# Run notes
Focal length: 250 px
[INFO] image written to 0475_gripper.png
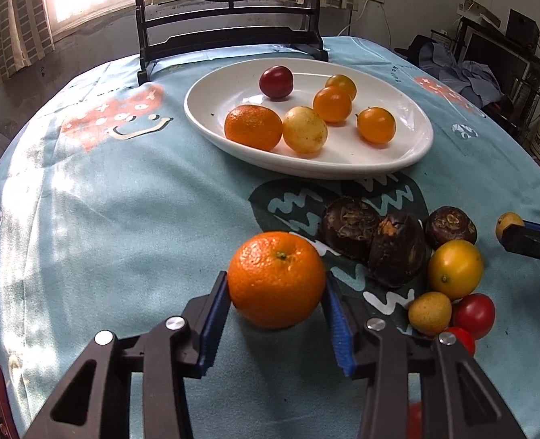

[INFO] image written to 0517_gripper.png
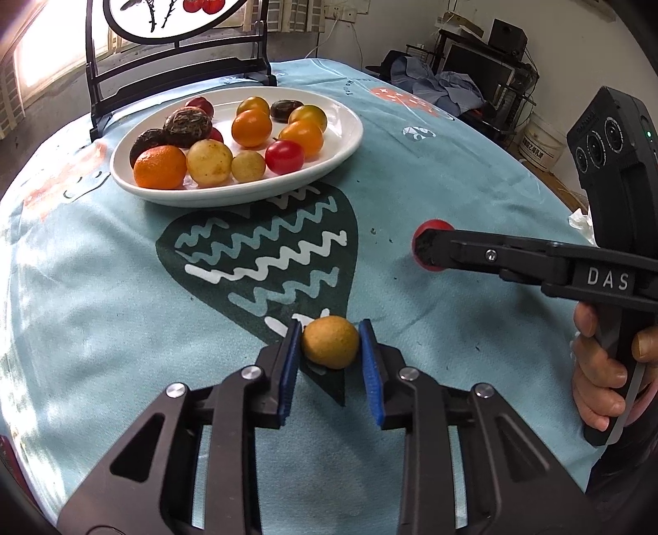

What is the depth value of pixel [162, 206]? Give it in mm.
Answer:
168
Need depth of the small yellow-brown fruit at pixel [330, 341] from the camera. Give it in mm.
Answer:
108
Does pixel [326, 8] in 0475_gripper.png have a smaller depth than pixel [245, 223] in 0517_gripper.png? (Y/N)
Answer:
N
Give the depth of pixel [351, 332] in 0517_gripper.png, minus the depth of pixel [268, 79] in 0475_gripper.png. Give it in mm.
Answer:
-131
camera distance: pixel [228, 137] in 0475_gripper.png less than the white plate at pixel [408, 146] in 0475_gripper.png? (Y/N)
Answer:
Y
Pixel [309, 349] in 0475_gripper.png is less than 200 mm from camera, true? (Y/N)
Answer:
Y
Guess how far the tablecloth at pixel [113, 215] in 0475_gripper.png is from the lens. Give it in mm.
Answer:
159
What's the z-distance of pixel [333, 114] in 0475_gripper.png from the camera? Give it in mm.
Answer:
220
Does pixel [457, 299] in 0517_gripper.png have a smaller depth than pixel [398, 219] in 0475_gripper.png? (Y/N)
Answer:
N
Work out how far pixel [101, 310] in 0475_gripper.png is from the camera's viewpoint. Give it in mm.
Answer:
117
